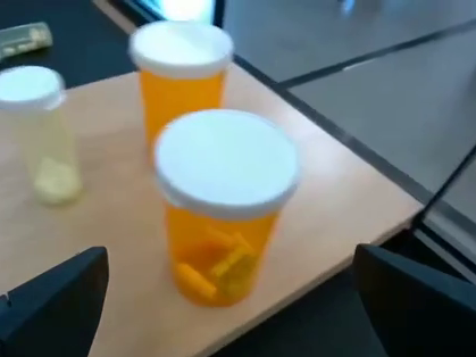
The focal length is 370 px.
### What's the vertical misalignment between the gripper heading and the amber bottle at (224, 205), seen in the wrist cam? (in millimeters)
up 19 mm

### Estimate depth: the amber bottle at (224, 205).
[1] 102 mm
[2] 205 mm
[1]

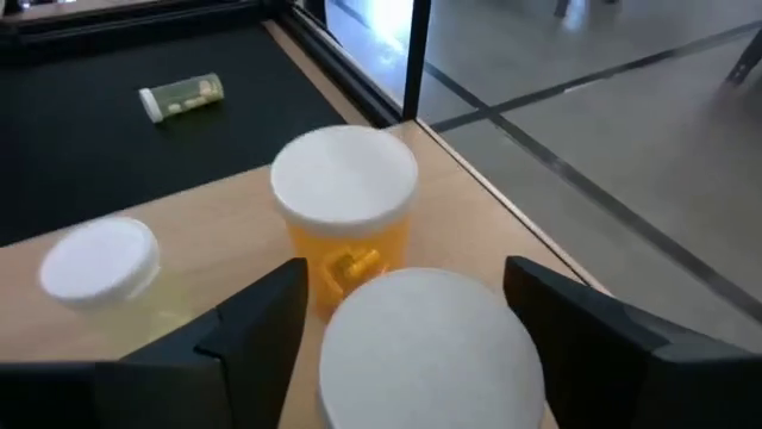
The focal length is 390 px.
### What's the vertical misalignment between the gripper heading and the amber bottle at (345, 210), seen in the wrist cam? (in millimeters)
up 19 mm

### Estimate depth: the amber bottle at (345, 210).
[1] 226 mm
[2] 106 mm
[2]

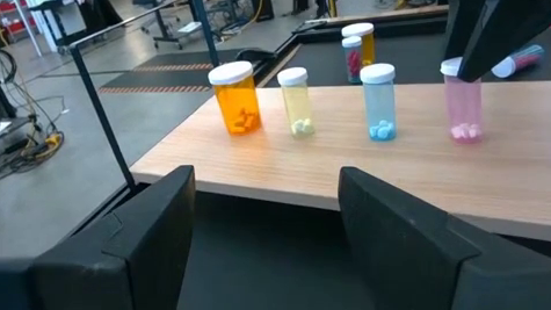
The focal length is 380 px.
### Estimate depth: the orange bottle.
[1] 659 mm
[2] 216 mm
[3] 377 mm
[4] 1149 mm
[3]

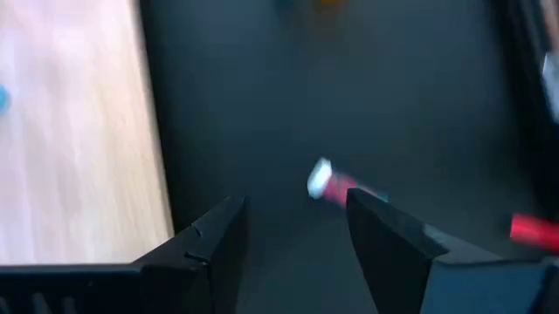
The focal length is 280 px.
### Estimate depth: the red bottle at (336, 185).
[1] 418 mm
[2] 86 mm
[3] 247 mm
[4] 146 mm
[3]

